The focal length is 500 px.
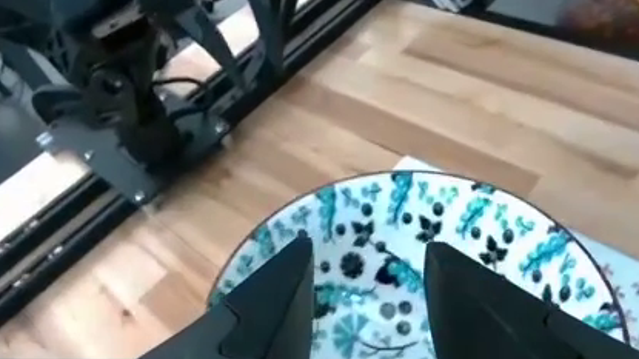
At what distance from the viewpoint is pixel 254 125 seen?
0.559m

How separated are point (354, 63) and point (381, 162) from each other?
0.166 metres

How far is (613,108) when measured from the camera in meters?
0.459

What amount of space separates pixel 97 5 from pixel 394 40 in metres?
0.378

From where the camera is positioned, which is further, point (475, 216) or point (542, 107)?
point (542, 107)

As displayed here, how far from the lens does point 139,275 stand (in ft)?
1.482

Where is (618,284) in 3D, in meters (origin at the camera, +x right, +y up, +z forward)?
(0.130, -0.045, 0.211)

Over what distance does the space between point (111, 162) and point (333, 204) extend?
1.365ft

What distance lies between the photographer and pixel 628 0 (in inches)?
29.60

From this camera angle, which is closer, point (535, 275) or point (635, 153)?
point (535, 275)

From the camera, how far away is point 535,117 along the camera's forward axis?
47.3 centimetres

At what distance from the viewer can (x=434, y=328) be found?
0.098 m

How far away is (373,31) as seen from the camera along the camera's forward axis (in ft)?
2.072

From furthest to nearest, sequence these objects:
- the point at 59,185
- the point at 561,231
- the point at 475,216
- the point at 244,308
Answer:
the point at 59,185 > the point at 475,216 > the point at 561,231 > the point at 244,308

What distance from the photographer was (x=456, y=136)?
1.580 ft

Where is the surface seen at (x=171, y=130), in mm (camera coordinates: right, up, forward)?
(-150, 50, 511)

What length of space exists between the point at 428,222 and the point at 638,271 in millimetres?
105
